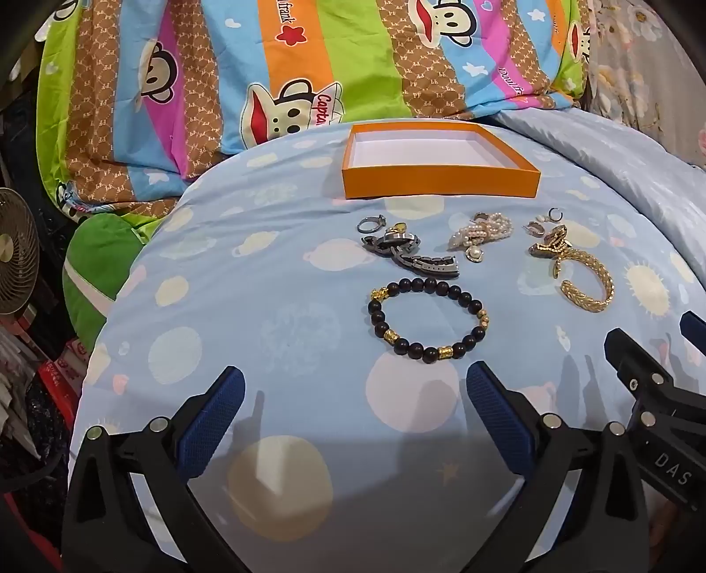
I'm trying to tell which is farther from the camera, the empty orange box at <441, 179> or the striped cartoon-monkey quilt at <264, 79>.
My answer is the striped cartoon-monkey quilt.
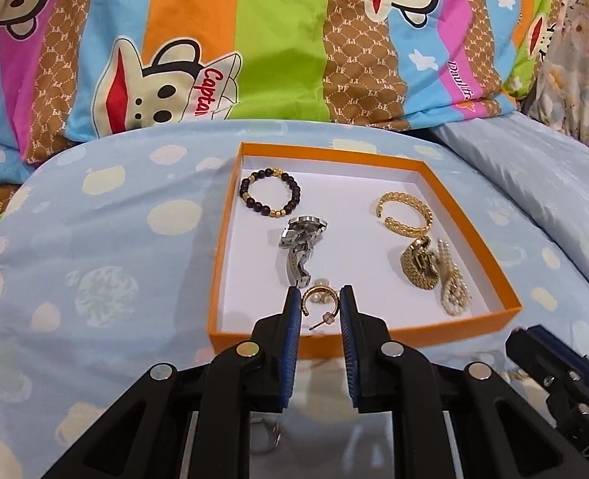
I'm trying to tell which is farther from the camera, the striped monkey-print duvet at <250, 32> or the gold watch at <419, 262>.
My answer is the striped monkey-print duvet.
